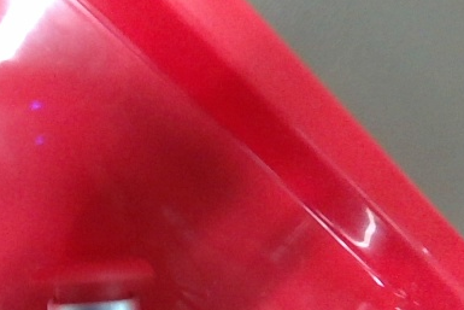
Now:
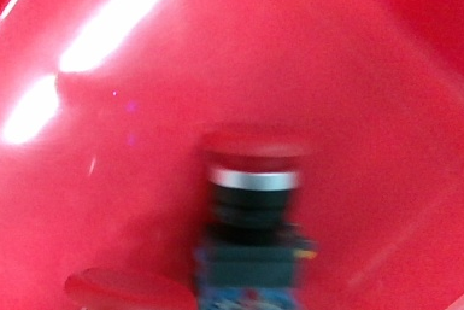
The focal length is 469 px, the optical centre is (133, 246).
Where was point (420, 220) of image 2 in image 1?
out of view
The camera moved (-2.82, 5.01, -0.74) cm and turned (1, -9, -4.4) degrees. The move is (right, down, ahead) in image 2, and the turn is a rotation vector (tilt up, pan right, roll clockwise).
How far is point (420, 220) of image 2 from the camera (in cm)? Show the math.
Match in image 1: out of view, so can't triangulate
Depth ≈ 18.4 cm
